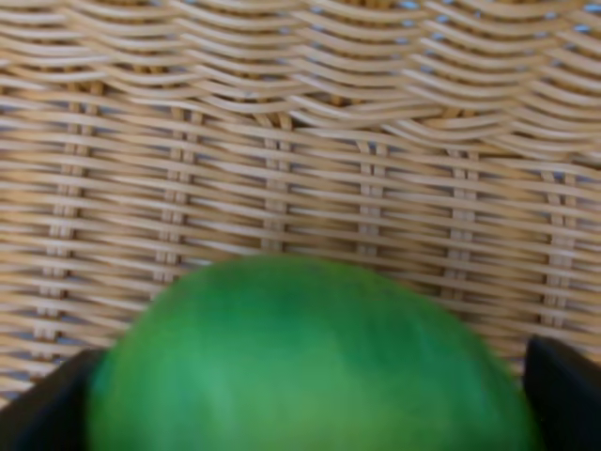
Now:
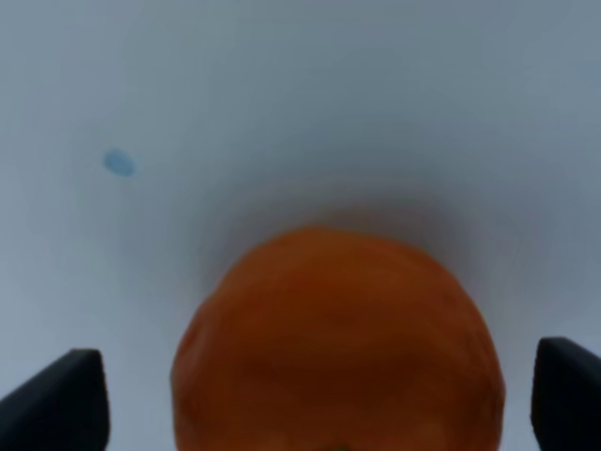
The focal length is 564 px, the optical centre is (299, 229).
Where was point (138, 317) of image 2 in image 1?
out of view
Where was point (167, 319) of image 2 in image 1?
out of view
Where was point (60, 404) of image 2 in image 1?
on the gripper
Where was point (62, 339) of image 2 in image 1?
out of view
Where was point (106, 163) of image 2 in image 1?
out of view
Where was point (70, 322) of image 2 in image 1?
out of view
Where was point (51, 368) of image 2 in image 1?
on the gripper
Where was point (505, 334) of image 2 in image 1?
out of view
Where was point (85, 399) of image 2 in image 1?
on the gripper
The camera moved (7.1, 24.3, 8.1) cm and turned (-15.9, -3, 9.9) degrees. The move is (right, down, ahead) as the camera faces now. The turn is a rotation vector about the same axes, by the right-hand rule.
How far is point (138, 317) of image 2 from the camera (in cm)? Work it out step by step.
Match in image 1: out of view, so can't triangulate
Estimated depth ≈ 16.0 cm
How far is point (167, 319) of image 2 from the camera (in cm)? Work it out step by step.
Match in image 1: out of view, so can't triangulate
Estimated depth ≈ 16.0 cm
